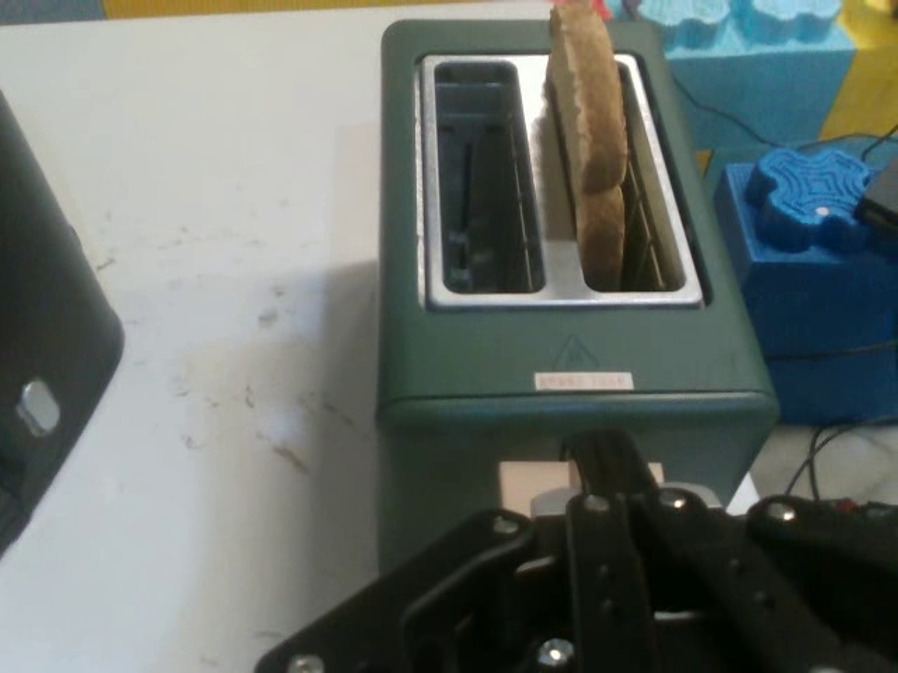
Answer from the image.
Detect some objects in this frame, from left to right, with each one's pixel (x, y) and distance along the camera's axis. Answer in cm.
- green toaster: [496, 347]; 26.8 cm
- bread slice: [584, 79]; 27.8 cm
- bread slice: [599, 218]; 29.2 cm
- light blue plastic block: [780, 68]; 108.2 cm
- blue plastic block: [787, 91]; 111.3 cm
- blue plastic block: [803, 202]; 84.0 cm
- blue plastic block: [815, 299]; 88.8 cm

